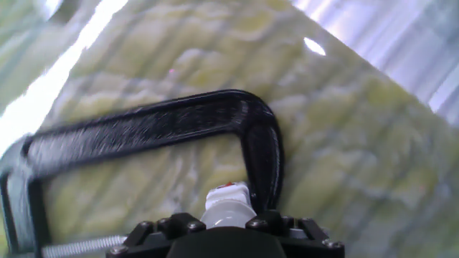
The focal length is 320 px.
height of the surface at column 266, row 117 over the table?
1.5 centimeters
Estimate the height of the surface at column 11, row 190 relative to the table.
1.7 centimeters
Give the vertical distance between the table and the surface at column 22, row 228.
1.8 centimeters
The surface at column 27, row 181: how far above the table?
1.5 centimeters
